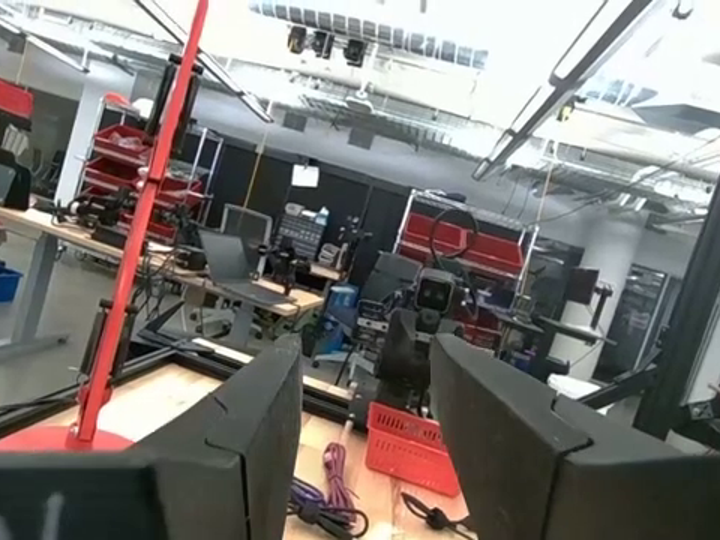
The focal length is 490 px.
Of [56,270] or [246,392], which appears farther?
[56,270]

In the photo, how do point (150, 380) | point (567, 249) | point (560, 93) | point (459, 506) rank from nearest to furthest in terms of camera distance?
point (459, 506), point (150, 380), point (560, 93), point (567, 249)

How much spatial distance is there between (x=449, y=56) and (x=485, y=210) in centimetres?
166.9

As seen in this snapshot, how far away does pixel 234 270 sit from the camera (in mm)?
2202

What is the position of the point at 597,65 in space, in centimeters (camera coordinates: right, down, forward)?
(158.4, -137.1, 336.4)

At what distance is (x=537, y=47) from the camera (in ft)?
12.382

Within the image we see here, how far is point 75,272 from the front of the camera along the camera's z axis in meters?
4.324

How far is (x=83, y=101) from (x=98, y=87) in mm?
222

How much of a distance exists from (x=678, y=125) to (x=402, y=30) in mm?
2322

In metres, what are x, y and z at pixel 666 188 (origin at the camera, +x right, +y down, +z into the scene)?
(3.022, -0.807, 5.004)

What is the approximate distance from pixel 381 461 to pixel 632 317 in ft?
16.243

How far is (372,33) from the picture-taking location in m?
3.998

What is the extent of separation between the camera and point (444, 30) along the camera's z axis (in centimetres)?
387.1

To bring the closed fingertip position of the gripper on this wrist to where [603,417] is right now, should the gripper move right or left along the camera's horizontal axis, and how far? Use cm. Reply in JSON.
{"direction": "right", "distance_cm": 3.2}

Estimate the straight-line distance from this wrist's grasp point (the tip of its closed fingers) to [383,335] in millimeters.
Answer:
538

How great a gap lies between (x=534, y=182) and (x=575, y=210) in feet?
1.611

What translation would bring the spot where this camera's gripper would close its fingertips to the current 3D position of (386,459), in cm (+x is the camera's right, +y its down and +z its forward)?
(3.1, 22.9, 52.9)

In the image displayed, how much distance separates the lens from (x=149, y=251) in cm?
217.2

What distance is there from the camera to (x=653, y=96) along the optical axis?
148.89 inches

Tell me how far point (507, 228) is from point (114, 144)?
13.819 feet

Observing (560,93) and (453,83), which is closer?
(560,93)

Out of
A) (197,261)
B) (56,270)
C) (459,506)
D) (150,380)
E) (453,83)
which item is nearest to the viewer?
(459,506)

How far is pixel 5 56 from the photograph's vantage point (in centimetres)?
470.0

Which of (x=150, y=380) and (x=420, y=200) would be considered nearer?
(x=150, y=380)

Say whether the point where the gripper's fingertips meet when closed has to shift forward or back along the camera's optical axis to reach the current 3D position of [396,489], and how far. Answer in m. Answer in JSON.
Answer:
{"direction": "forward", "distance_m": 0.503}

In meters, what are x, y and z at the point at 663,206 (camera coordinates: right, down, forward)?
(3.000, -0.630, 5.014)

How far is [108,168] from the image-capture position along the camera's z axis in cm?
502.5
